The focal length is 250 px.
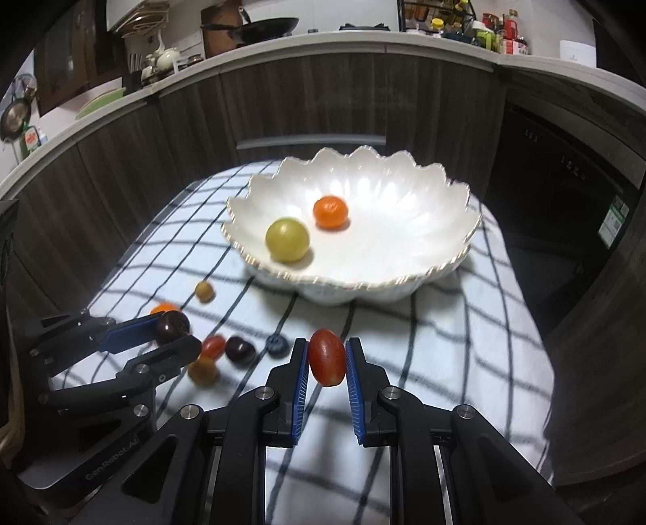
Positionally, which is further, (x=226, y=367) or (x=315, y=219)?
(x=315, y=219)

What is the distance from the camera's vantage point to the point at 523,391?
147 mm

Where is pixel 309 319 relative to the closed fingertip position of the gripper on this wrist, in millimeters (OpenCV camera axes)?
(-17, 2, 104)

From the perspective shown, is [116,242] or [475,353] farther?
[116,242]

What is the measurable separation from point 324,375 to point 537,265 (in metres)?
0.65

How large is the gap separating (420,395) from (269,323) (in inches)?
5.98

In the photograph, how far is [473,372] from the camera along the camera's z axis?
165mm

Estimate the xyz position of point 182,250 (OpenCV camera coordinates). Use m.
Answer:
(-0.212, -0.042, 0.324)

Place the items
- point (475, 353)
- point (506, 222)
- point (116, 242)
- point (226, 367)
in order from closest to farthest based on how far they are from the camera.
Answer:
1. point (475, 353)
2. point (226, 367)
3. point (506, 222)
4. point (116, 242)

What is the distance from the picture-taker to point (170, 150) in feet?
2.97

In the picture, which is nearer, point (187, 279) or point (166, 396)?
point (166, 396)

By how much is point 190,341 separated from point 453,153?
3.084 feet

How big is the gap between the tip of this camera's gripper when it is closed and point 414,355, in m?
0.10

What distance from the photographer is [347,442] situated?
0.502 ft

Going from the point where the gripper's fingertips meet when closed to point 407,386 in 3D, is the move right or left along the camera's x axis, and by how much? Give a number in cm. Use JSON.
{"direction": "right", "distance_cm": 6.4}

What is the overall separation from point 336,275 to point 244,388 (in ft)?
0.47

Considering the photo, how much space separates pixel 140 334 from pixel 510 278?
358mm

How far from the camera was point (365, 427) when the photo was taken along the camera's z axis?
66 mm

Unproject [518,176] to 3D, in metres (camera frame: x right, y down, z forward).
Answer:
(0.556, -0.295, 0.514)

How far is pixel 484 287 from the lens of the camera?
0.23 m

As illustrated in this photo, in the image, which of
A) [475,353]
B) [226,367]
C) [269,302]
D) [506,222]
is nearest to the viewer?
[475,353]

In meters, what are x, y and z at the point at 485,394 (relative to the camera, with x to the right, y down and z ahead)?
(0.129, 0.094, 0.156)

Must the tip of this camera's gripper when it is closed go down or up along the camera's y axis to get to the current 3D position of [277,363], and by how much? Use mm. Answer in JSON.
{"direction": "down", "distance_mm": 37}

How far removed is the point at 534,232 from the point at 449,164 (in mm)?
431

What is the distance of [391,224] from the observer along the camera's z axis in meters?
0.31

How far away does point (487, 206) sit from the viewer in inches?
30.12

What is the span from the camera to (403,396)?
7.5 cm
